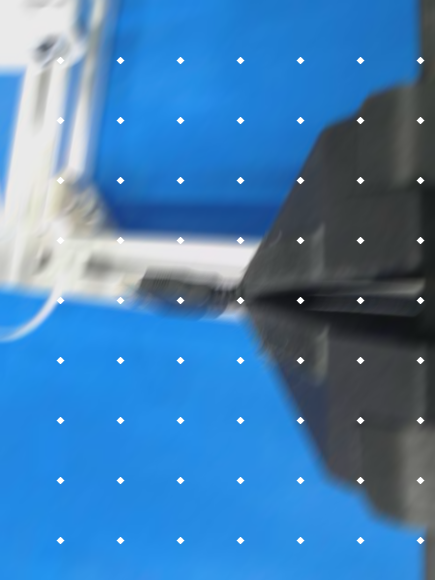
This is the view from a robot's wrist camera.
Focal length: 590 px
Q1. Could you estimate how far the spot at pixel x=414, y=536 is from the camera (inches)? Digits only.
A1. 8.4

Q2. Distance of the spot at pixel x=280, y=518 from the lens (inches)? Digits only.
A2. 9.4

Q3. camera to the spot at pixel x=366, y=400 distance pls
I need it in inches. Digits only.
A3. 2.8

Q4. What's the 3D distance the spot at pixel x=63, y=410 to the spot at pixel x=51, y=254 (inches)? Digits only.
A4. 3.3

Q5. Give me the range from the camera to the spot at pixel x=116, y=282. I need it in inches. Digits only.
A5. 10.3

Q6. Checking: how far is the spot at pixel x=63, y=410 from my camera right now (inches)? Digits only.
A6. 11.8

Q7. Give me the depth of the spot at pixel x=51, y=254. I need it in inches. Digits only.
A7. 10.7

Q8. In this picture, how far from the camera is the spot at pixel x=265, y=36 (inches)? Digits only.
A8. 10.4

